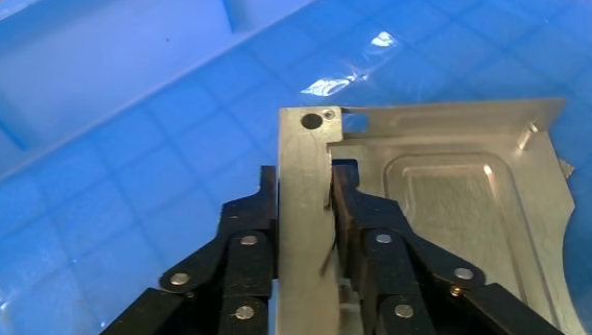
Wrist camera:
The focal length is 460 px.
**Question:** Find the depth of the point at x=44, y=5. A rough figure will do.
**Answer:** Somewhere near 20 centimeters.

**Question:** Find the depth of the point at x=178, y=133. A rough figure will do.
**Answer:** Somewhere near 25 centimeters.

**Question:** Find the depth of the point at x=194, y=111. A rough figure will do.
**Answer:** Somewhere near 25 centimeters.

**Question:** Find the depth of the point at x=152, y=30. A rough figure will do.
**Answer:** Somewhere near 24 centimeters.

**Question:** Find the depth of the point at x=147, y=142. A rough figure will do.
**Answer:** Somewhere near 25 centimeters.

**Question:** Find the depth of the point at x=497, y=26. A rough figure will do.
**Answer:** Somewhere near 27 centimeters.

